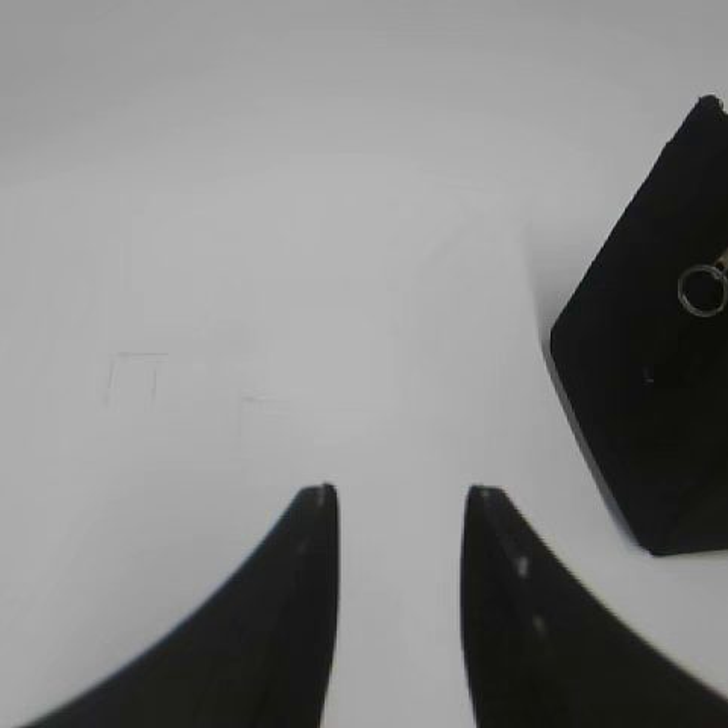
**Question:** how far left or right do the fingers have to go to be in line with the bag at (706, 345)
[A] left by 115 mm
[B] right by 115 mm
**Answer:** [B] right by 115 mm

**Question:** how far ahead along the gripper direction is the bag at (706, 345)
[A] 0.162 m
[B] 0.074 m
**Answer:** [A] 0.162 m

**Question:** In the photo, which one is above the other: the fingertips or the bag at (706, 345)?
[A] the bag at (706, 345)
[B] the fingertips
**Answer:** [A] the bag at (706, 345)

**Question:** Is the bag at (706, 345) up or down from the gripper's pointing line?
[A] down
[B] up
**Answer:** [A] down

